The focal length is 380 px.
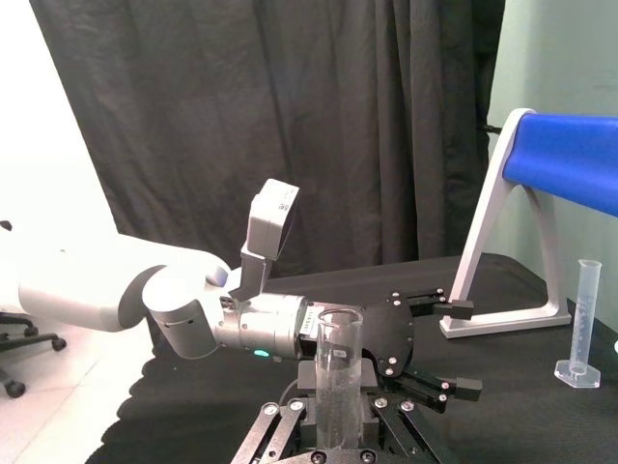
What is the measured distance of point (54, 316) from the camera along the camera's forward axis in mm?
379

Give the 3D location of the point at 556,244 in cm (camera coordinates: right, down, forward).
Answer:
(28.7, 0.7, 44.4)

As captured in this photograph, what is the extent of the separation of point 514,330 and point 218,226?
3.107 feet

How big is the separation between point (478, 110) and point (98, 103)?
3.531 ft

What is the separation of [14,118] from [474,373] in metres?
2.043

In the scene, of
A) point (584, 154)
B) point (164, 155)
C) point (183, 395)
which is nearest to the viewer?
point (584, 154)

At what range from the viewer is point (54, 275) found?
0.375 metres

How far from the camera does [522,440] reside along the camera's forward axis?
34.0 cm

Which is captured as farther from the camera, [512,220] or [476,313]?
[512,220]

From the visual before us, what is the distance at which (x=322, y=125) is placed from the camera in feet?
3.628

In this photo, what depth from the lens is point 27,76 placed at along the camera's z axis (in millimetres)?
1587

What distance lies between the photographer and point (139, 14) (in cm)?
104.6

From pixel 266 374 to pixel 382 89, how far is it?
0.720 metres

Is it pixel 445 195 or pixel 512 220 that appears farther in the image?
pixel 512 220

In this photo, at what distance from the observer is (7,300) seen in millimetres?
378

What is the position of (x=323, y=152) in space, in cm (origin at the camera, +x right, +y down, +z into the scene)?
(3.3, -25.5, 113.0)

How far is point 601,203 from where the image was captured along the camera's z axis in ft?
0.951

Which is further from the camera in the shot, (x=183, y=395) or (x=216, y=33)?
(x=216, y=33)

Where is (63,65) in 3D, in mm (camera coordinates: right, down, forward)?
(-726, -503, 1096)

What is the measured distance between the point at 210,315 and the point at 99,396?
1550 mm

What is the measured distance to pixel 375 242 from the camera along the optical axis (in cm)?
108.9

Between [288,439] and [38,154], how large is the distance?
80.38 inches

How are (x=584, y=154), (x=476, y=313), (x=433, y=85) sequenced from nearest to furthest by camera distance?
(x=584, y=154) < (x=476, y=313) < (x=433, y=85)
